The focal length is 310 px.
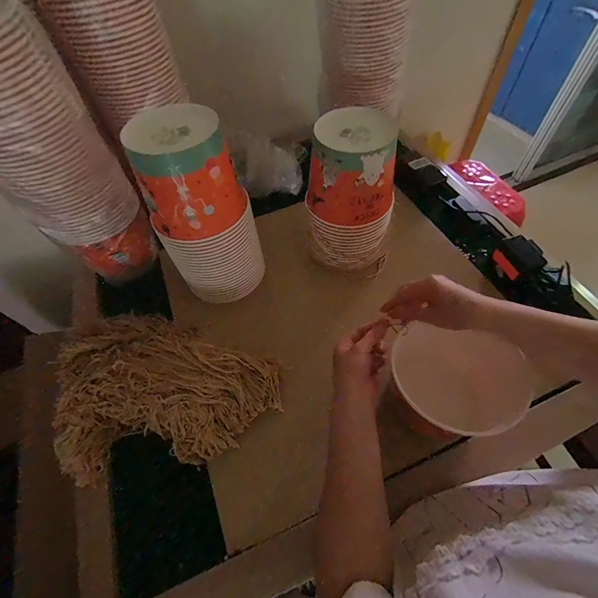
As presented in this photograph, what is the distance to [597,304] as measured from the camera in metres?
0.58

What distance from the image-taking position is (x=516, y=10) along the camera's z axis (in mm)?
1105

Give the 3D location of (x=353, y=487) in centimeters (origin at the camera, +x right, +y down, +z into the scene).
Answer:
(7.6, 26.5, 44.2)

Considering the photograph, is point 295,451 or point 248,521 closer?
point 248,521

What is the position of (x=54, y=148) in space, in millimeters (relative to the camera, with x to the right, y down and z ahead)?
(-336, -206, 431)

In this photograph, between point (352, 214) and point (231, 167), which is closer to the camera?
point (231, 167)

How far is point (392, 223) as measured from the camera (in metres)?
0.74

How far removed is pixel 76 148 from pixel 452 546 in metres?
0.66

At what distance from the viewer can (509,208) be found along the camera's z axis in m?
0.97

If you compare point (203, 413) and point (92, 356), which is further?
point (92, 356)

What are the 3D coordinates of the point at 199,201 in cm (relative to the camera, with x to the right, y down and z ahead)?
(-13.8, -13.5, 43.4)

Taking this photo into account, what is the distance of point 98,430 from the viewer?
491 millimetres

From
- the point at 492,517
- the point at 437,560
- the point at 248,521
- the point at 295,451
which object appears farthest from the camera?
the point at 295,451

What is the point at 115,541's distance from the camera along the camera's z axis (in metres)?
0.42

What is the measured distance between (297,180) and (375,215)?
0.29 meters

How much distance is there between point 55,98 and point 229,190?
241 mm

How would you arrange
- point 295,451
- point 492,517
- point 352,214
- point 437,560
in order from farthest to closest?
point 352,214 > point 295,451 > point 492,517 > point 437,560

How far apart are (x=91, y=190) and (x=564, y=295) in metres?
0.81

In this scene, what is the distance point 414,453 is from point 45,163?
665mm

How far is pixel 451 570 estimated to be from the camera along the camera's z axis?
0.867ft

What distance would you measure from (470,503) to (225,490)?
31.1 centimetres

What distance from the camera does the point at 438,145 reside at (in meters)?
1.17

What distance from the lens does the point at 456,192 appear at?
2.469 feet
